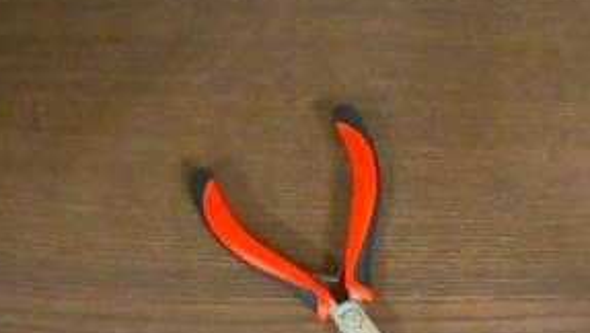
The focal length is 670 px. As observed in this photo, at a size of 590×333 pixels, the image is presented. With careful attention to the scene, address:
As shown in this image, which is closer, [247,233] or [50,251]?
[247,233]

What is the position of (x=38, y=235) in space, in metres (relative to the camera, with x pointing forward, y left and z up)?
(0.309, 0.107, -0.030)

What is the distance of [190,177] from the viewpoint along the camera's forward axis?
304 millimetres

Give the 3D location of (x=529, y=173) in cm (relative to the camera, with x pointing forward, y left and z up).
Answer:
(27.8, -10.1, -0.3)

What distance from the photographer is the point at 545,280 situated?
0.266 m

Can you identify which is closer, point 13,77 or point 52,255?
point 52,255

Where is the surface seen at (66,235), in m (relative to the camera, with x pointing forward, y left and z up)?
(0.307, 0.095, -0.030)

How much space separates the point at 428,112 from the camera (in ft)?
0.962

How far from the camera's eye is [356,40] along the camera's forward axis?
30.8cm

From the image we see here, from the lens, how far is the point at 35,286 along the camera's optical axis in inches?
11.94

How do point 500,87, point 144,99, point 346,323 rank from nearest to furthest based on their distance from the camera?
point 346,323 < point 500,87 < point 144,99

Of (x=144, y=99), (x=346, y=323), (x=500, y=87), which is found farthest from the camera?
(x=144, y=99)

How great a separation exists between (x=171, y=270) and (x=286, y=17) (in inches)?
4.85

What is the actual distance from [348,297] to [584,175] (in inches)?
4.52

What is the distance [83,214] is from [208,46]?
9.1 centimetres

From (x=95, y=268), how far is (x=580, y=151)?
21.4 cm

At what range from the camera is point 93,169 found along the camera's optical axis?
31.2 cm

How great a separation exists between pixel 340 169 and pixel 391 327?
0.072 m

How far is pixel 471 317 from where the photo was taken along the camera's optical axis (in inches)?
10.52

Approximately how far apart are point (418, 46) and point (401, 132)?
0.041 meters

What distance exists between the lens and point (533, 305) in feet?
0.866

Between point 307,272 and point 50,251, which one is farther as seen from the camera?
point 50,251

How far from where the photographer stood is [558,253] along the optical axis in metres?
0.267
